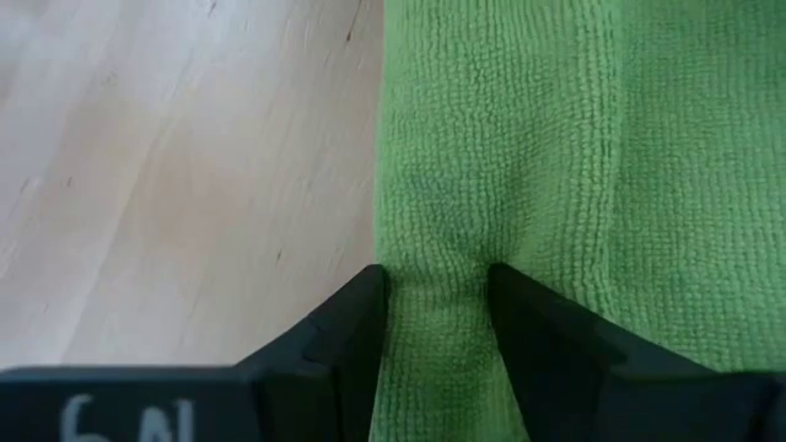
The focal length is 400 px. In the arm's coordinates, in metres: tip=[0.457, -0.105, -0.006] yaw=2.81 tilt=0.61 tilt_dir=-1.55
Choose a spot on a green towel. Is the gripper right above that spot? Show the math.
Green towel: at (607, 129)
Going straight down, the gripper lands at: (431, 289)
Gap right in the picture ≈ 0.046 m
Gap up in the picture ≈ 0.039 m
Picture right, in the arm's axes = (cos(yaw), sin(yaw)) = (cos(2.81), sin(2.81)) = (-0.946, 0.326)
Picture up, in the arm's axes = (-sin(yaw), cos(yaw)) = (-0.326, -0.946)
Move = gap right · picture right + gap up · picture up = 0.046 · (-0.946, 0.326) + 0.039 · (-0.326, -0.946) = (-0.056, -0.022) m
Goal = tip + move = (0.457, -0.105) + (-0.056, -0.022) = (0.401, -0.127) m
Distance to move = √((-0.056)² + (-0.022)²) = 0.060 m
Lined up (within 0.02 m)? 0.060 ≥ 0.02, so no
